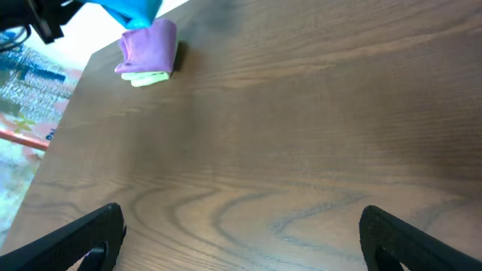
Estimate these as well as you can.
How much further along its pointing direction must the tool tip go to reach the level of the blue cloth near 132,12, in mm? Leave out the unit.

332

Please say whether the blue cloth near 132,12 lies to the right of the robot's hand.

no

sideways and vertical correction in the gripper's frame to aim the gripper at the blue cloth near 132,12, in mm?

left by 161, up by 87

